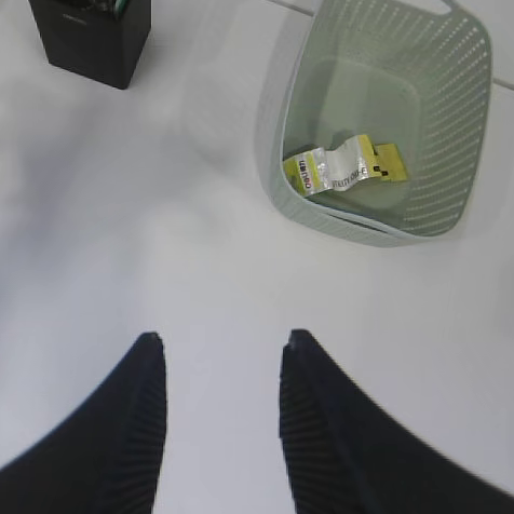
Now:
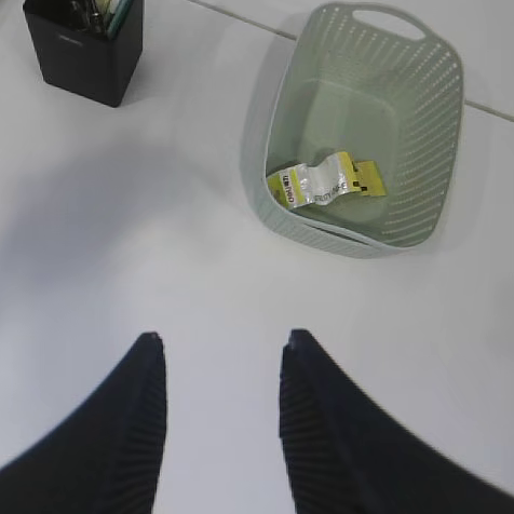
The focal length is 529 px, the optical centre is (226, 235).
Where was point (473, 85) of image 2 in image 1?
[500, 62]
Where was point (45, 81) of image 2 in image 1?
[50, 63]
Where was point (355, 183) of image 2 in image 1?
[376, 167]
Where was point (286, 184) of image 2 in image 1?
[303, 169]
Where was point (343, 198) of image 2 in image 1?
[363, 183]
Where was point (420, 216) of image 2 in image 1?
[444, 203]
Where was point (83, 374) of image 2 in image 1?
[93, 367]
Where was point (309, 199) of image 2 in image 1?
[327, 185]
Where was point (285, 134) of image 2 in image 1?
[301, 116]
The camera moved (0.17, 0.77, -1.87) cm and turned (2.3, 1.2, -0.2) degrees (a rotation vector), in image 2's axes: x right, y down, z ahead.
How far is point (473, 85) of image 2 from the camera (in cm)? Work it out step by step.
Same point in image 1: (500, 62)
Lens distortion: small
Corrected for the turn = (500, 62) rotated by (-2.3, -1.2, 0.2) degrees = (483, 88)
Disparity in x = 483 - 473 = 10 px
Pixels from centre = 483 - 226 = 257 px
Depth = (focal length × move right - pixels from centre × move ahead) / disparity = (529 × 0.17 - 257 × (-1.87)) / 10 = (89.93 - (-480.59)) / 10 = 570.52 / 10 = 57.1 cm
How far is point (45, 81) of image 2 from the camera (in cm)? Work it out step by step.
Same point in image 1: (50, 63)
Lens distortion: small
Corrected for the turn = (50, 63) rotated by (-2.3, -1.2, 0.2) degrees = (40, 84)
Disparity in x = 40 - 45 = -5 px, too small to triangulate
Depth ≈ 50.2 cm
